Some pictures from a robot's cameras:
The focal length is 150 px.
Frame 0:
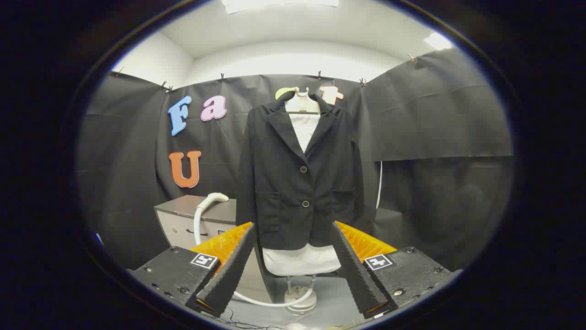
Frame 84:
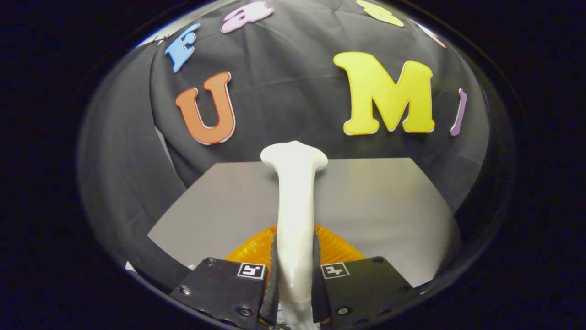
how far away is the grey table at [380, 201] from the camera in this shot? Measured from the camera, the grey table at [380, 201] is 18.3 cm away.
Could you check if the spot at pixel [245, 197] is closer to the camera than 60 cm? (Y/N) Y
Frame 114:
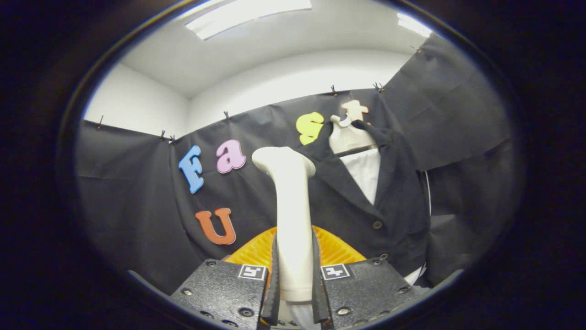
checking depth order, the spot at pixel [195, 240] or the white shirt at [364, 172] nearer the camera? Between the white shirt at [364, 172] and the spot at pixel [195, 240], the nearer to the camera turns out to be the white shirt at [364, 172].
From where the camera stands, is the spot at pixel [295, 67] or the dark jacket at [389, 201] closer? Of the spot at pixel [295, 67] and the dark jacket at [389, 201], nearest the camera position is the dark jacket at [389, 201].
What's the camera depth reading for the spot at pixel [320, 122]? The range from the camera to the spot at pixel [320, 122] is 86.5 cm.
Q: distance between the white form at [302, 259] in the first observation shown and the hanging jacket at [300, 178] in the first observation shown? The actual distance between the white form at [302, 259] in the first observation shown and the hanging jacket at [300, 178] in the first observation shown is close to 34.6 cm.
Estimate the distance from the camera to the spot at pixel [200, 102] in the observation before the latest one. The picture puts the spot at pixel [200, 102] in the observation before the latest one at a depth of 39.0 cm.
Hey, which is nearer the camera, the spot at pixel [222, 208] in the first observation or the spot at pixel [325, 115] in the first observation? Of the two, the spot at pixel [222, 208] in the first observation and the spot at pixel [325, 115] in the first observation, the one nearest the camera is the spot at pixel [325, 115] in the first observation.
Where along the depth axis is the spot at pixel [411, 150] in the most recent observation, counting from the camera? From where the picture was taken, the spot at pixel [411, 150] in the most recent observation is about 36.0 cm away.
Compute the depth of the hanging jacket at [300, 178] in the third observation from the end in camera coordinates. Seen from the camera, the hanging jacket at [300, 178] in the third observation from the end lies at a depth of 47.3 cm.
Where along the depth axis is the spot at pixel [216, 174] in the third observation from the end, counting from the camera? Seen from the camera, the spot at pixel [216, 174] in the third observation from the end lies at a depth of 89.3 cm.
